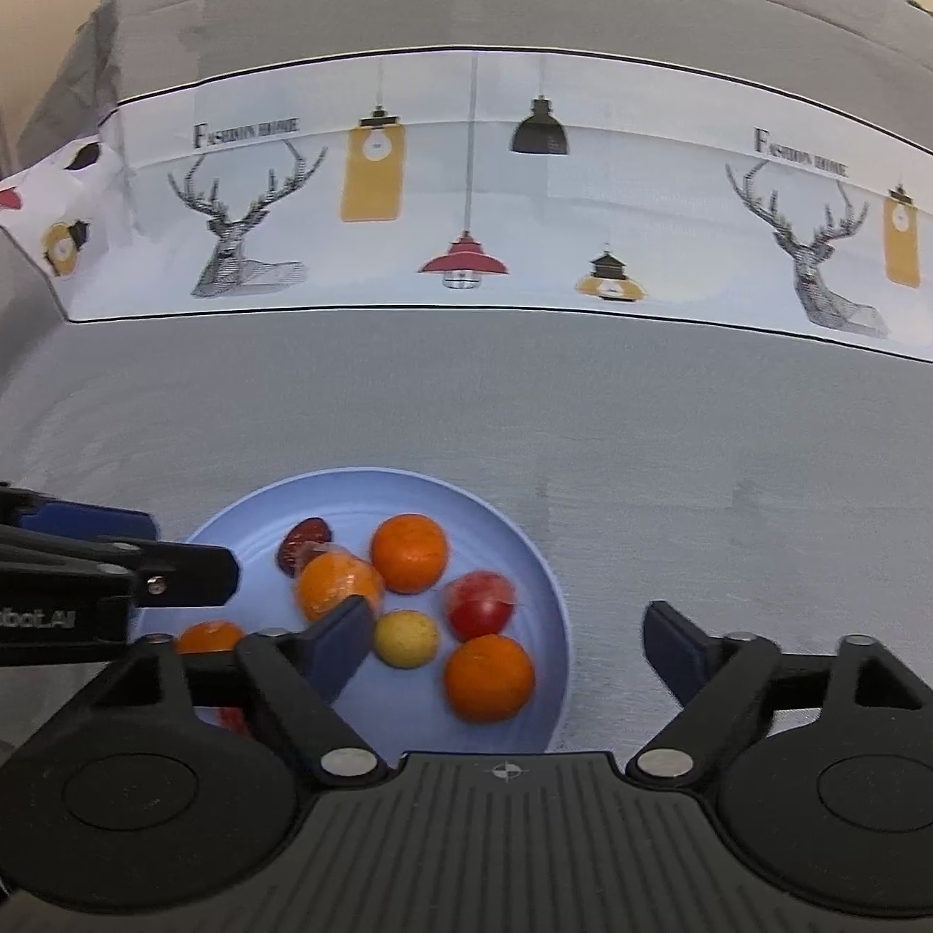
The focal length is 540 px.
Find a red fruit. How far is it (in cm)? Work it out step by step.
Position in the image: (483, 597)
Edge pixels: (446, 611), (515, 595)
Apparent size = sqrt((515 - 446)^2 + (611 - 595)^2) = 71 px
Actual size: about 3.2 cm
Distance from the camera = focal length * actual size / apparent size = 540 * 3.2 / 71 = 24.3 cm
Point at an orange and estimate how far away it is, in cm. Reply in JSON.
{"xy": [491, 678], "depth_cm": 20.4}
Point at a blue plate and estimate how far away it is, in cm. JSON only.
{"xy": [399, 710], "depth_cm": 21.7}
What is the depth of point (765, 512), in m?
0.306
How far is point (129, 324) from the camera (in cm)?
42.1
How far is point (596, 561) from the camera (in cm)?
27.8
